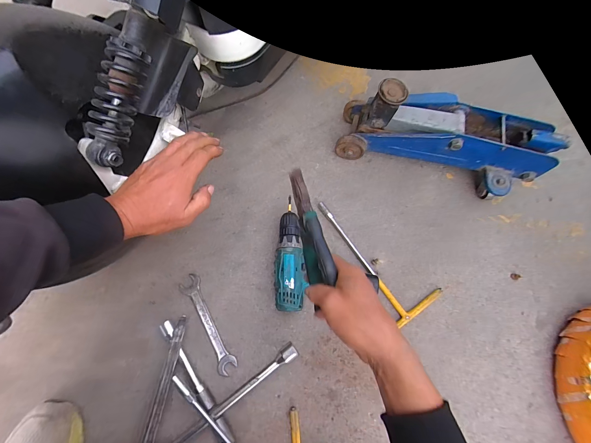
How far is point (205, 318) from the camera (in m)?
0.509
